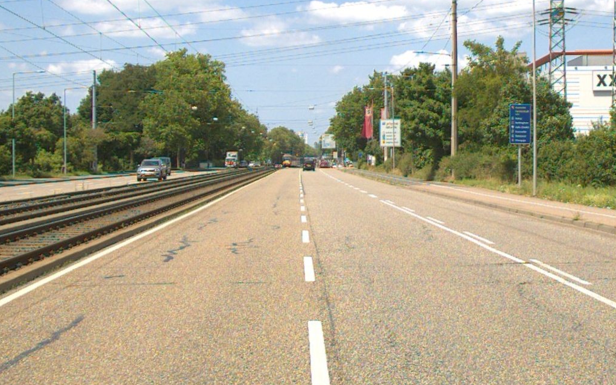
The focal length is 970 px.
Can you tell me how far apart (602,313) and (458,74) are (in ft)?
207

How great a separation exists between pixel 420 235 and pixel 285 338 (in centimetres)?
1142

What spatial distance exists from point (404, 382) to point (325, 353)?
1.08 m

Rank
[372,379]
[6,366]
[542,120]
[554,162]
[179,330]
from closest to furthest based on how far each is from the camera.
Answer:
[372,379] → [6,366] → [179,330] → [554,162] → [542,120]

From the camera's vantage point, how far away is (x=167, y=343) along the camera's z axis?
840 cm

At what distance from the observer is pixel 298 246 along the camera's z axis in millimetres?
17404

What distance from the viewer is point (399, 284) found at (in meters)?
12.1

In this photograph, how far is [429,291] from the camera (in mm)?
11323

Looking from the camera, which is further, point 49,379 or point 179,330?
point 179,330

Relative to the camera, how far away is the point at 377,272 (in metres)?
13.5

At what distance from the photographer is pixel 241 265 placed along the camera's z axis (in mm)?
14342

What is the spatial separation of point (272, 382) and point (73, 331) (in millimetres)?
2934

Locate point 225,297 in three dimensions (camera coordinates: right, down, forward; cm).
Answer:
(-91, 112, 1102)

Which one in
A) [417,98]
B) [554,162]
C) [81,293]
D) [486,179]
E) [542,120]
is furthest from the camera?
[417,98]

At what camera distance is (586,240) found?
18457 mm

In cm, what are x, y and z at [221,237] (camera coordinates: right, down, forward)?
(-170, 84, 1965)

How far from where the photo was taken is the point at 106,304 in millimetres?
10666

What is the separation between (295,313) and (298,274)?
325 centimetres

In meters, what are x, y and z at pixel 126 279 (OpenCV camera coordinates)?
(-2.31, 1.06, 12.80)

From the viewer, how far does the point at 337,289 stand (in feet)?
38.3

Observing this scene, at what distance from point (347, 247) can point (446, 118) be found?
5073cm

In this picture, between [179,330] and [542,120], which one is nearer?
[179,330]

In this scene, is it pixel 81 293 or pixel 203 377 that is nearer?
pixel 203 377
